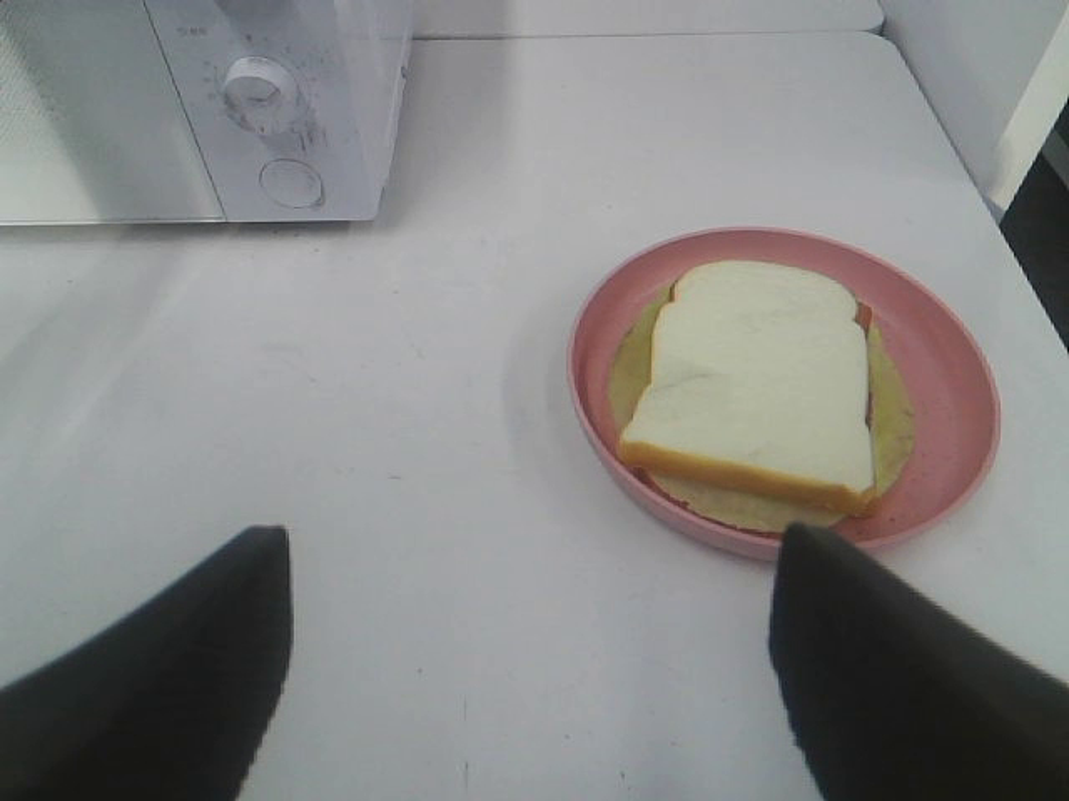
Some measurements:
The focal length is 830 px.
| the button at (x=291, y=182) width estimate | 1.4 inches |
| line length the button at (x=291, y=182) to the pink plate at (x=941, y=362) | 14.8 inches |
